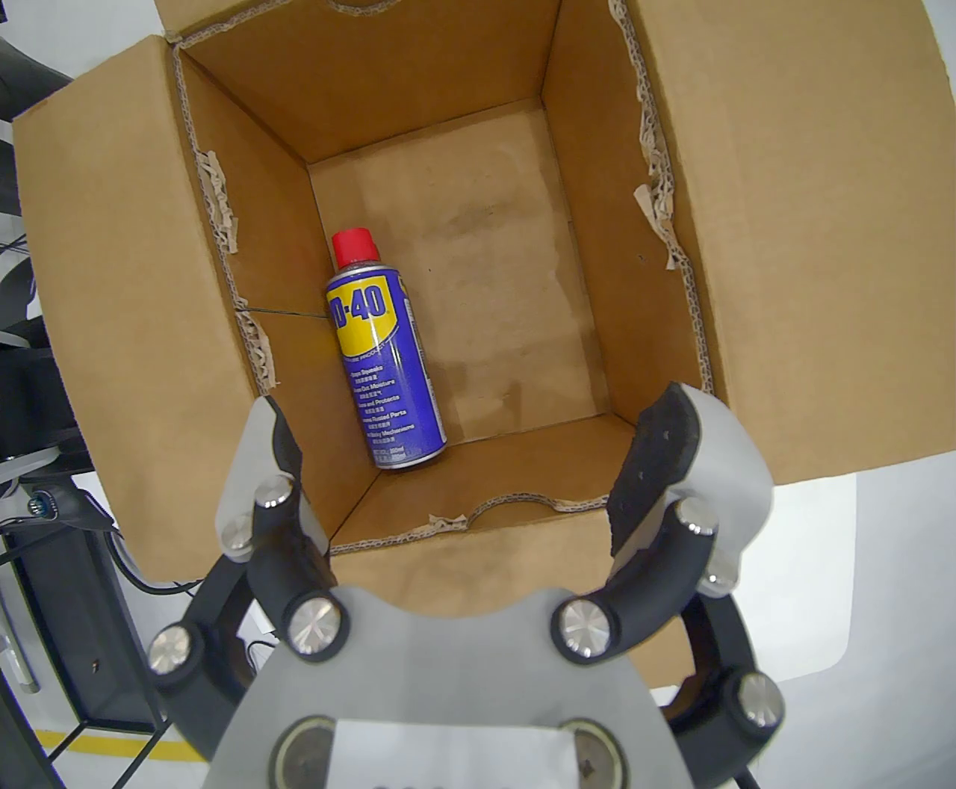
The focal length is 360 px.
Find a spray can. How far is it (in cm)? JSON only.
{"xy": [385, 364], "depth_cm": 27.4}
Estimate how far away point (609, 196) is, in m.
0.219
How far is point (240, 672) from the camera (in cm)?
6.7
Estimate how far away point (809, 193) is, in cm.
14.1
